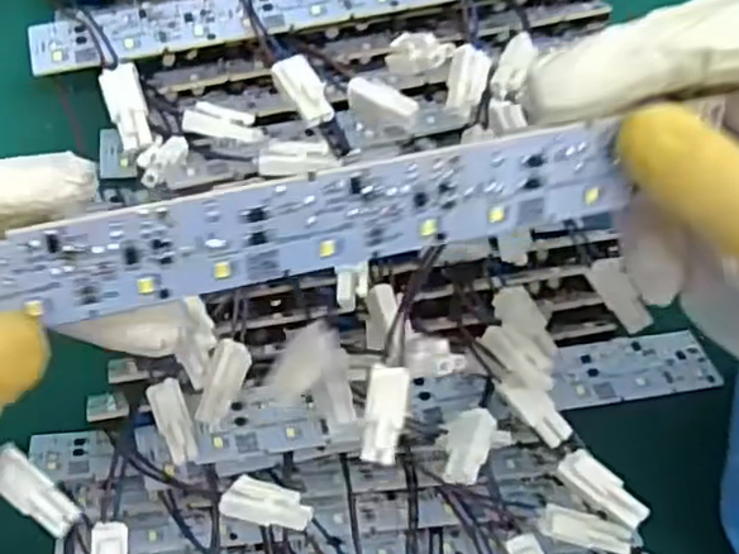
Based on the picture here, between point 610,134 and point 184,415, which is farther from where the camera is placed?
point 184,415

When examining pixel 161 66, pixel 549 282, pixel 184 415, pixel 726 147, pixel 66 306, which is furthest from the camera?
pixel 549 282

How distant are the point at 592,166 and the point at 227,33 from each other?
134 millimetres

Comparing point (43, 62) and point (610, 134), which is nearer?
point (610, 134)

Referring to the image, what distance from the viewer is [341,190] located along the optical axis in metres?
0.175

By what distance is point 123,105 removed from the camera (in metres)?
0.232

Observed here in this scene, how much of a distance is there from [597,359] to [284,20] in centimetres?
16.5

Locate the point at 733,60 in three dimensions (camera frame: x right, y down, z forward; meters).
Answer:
(0.075, -0.046, 0.185)

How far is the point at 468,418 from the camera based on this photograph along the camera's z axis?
26.0 centimetres

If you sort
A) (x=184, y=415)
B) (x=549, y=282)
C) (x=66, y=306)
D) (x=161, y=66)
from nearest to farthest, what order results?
(x=66, y=306) < (x=184, y=415) < (x=161, y=66) < (x=549, y=282)

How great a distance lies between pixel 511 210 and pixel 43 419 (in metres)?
0.183

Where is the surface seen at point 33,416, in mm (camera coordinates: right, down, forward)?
(-119, 50, 277)

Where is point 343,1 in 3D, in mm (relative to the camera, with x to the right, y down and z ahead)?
(-9, -95, 280)

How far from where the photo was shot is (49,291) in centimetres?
16.1

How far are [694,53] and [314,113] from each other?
0.322 ft

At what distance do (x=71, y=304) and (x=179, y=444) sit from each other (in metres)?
0.091

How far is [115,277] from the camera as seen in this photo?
165mm

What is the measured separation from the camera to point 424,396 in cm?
28.7

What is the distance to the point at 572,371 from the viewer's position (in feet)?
1.008

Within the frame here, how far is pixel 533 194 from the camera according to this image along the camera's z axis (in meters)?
0.194

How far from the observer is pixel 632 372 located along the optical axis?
313 mm

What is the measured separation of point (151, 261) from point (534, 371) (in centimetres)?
13.3

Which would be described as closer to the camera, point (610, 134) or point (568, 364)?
point (610, 134)
